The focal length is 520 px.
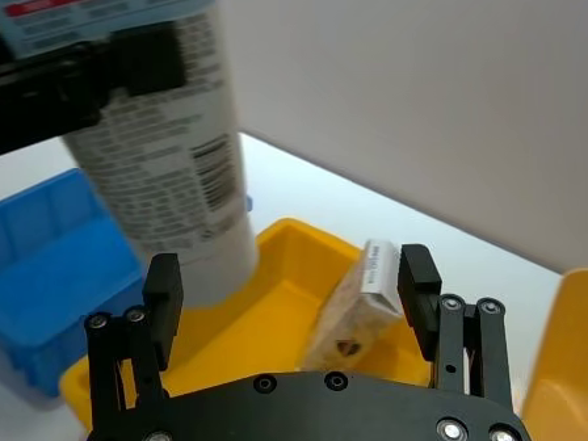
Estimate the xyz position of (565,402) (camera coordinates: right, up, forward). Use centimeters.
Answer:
(21.2, -14.2, 42.2)

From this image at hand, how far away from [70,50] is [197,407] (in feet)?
0.315

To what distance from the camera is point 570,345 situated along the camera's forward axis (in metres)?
0.409

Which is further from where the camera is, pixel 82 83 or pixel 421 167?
pixel 421 167

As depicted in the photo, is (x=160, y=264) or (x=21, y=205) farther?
(x=21, y=205)

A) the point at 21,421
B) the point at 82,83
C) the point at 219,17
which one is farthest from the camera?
the point at 21,421

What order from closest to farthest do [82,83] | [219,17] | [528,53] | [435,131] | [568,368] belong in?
[82,83], [219,17], [568,368], [528,53], [435,131]

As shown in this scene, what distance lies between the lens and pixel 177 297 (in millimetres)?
169

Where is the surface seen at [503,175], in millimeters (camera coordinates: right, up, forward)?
(218, 48, 545)

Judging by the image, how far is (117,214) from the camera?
0.596 feet

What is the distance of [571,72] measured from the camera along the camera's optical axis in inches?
18.02

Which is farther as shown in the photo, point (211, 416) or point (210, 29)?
point (210, 29)

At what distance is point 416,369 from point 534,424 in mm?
92

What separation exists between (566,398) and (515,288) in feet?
0.407

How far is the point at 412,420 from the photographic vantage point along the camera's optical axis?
10.6cm

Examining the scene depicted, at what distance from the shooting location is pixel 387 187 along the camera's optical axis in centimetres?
64.0

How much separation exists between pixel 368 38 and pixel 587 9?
21.0 cm

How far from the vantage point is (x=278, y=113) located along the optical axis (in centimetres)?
68.8

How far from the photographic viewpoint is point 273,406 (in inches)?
4.33

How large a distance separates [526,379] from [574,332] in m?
0.063

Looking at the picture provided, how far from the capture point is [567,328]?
0.401 metres

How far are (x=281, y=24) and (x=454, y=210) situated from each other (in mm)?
302

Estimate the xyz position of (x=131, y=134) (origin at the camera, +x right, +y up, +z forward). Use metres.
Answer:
(-0.051, 0.027, 0.158)
